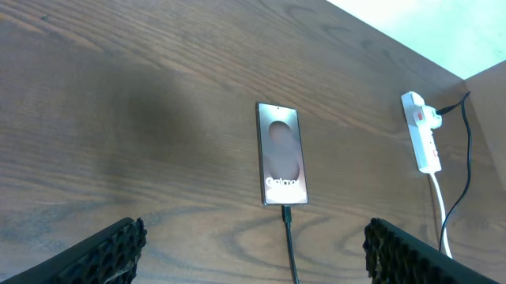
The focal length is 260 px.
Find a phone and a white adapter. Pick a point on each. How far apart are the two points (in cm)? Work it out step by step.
Phone: pixel (283, 182), depth ≈ 38.3 cm
White adapter: pixel (424, 121), depth ≈ 58.6 cm
Offset across the image ≈ 36.3 cm
Depth offset = 58.6 - 38.3 = 20.3 cm
Straight-line distance = √(offset across the image² + depth offset²) = √(36.3² + 20.3²) = 41.6 cm
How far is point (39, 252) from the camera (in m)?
0.234
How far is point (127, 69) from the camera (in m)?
0.329
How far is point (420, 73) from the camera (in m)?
0.760
